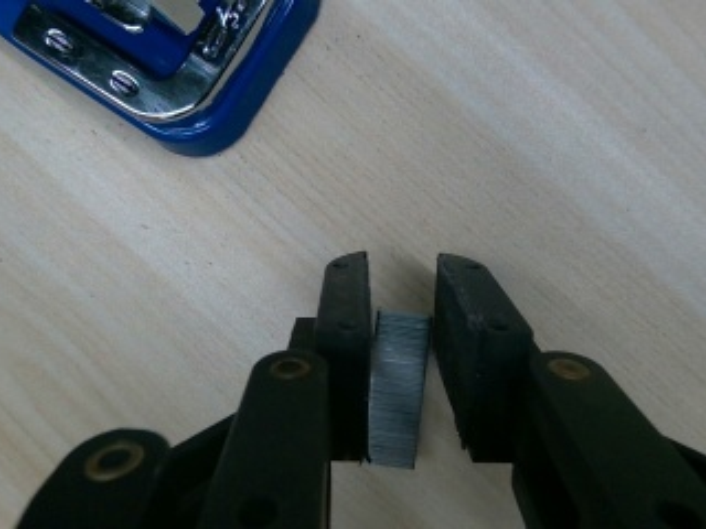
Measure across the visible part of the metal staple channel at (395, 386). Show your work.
True span ≈ 3.0 cm
Edges: (387, 466), (404, 315)
Apparent span = √((404 − 387)² + (466 − 315)²) = 152 px
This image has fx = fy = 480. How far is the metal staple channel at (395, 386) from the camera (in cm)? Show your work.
Distance from the camera = focal length × true span ÷ apparent span = 480 × 3.0 ÷ 152 = 9.5 cm
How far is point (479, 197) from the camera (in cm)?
11.3
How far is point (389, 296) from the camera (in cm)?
11.3
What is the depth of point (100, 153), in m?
0.12
